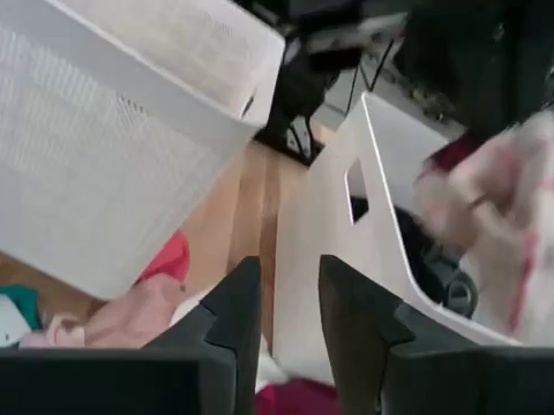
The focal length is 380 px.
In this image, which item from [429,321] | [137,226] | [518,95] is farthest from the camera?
[137,226]

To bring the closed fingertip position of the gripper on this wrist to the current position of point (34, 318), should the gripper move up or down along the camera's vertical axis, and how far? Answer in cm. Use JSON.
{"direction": "down", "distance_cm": 7.5}

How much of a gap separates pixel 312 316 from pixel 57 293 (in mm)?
244

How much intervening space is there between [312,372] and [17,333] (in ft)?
0.890

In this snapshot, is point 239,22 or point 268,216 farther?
point 268,216

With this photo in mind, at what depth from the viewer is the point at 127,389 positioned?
3.4 cm

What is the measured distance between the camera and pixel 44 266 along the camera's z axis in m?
0.293

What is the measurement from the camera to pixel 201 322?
0.066 metres

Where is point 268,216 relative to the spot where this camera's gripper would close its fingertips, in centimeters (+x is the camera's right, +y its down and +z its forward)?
(-1.7, -0.6, 46.1)

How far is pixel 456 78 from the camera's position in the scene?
191 millimetres

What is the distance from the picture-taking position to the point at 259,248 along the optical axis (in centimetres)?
51.8

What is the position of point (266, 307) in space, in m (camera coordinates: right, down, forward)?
(-0.015, 0.123, 0.459)

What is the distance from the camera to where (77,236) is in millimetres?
269

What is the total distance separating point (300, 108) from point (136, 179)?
0.472 meters

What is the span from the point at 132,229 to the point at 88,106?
0.301ft

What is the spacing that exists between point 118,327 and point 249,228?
0.796 feet

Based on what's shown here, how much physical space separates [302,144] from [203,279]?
364 mm

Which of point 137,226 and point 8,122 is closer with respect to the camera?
point 8,122

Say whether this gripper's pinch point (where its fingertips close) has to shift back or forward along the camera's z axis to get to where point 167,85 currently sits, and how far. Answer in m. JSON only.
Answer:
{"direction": "forward", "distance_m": 0.081}

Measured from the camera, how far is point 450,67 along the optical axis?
19.0 centimetres

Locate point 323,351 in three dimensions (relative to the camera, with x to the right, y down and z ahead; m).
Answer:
(0.043, 0.134, 0.352)

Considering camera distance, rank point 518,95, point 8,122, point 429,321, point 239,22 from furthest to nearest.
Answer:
point 239,22 > point 8,122 > point 518,95 > point 429,321

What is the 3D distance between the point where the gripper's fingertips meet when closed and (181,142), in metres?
0.130

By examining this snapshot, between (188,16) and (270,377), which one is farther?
(188,16)

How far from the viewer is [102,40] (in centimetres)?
18.0

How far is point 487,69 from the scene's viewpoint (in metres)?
0.180

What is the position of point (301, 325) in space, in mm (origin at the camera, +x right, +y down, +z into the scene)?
(24, 121, 384)
